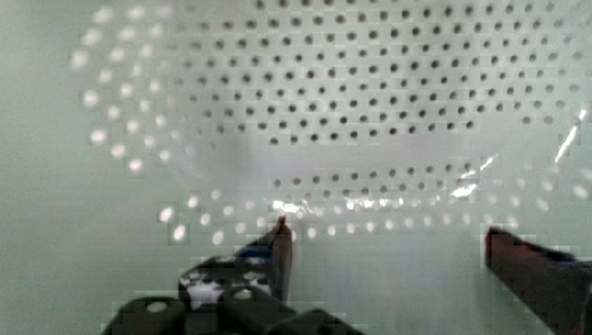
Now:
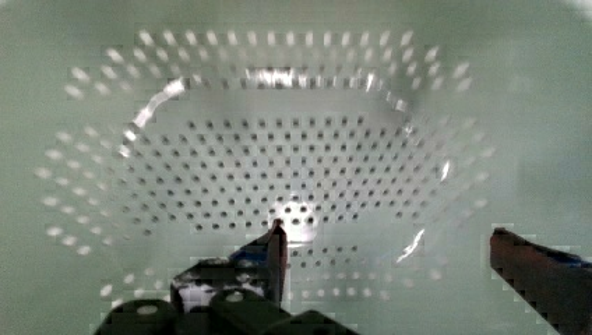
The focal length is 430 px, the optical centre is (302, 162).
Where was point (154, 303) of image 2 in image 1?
on the gripper
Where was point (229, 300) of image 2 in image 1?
on the gripper
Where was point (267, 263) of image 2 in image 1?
on the gripper
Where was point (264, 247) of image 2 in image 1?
on the gripper
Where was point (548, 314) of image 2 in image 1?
on the gripper
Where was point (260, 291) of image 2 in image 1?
on the gripper
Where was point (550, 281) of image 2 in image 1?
on the gripper
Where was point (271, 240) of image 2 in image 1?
on the gripper
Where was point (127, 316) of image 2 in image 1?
on the gripper
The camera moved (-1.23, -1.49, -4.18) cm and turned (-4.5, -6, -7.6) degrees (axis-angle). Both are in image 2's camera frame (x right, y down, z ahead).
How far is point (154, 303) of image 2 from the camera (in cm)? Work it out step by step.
In image 1: it moves with the camera, so can't triangulate
Depth by eye ≈ 9.8 cm
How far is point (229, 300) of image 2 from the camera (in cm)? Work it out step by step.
In image 1: it moves with the camera, so can't triangulate
Depth by eye ≈ 10.1 cm
